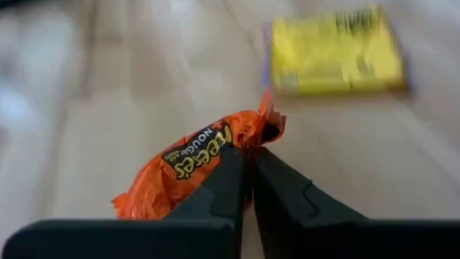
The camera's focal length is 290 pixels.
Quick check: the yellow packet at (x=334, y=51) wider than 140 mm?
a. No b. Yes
a
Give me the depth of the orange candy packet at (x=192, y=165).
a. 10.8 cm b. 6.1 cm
a
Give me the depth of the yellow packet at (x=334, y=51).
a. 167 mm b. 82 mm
a
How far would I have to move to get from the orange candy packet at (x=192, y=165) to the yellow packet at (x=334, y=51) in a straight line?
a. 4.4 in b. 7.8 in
a
